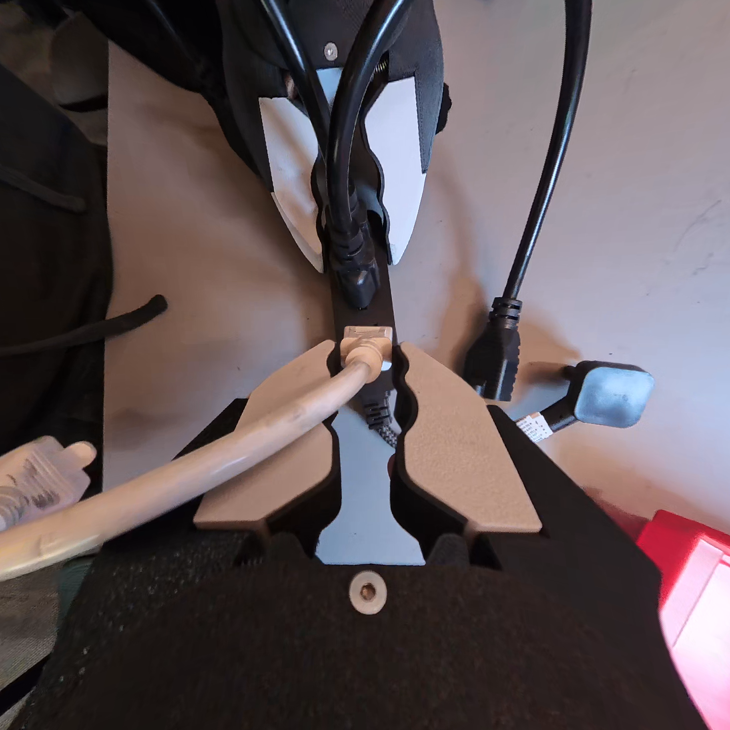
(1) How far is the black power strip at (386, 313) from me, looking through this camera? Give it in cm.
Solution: roughly 20.0 centimeters
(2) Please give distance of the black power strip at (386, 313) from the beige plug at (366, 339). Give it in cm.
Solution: roughly 7.4 centimeters
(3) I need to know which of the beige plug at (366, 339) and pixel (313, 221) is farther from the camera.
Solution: pixel (313, 221)
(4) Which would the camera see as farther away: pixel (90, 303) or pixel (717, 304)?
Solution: pixel (90, 303)
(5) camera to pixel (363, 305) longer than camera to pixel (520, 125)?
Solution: nope
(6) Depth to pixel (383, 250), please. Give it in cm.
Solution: roughly 20.7 centimeters
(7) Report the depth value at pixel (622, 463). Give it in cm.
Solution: roughly 20.1 centimeters
